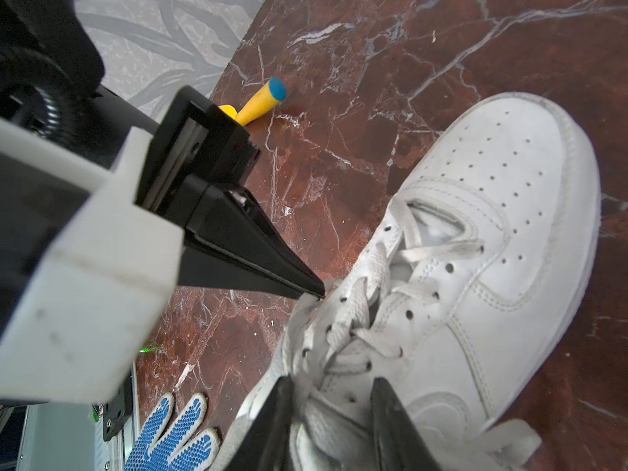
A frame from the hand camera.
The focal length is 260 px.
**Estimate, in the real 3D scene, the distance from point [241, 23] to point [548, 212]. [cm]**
63.1 cm.

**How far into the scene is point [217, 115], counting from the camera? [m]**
0.123 m.

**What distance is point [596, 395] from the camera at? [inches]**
4.5 in.

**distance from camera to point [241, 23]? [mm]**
542 mm.

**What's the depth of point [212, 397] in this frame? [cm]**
29.2 cm.

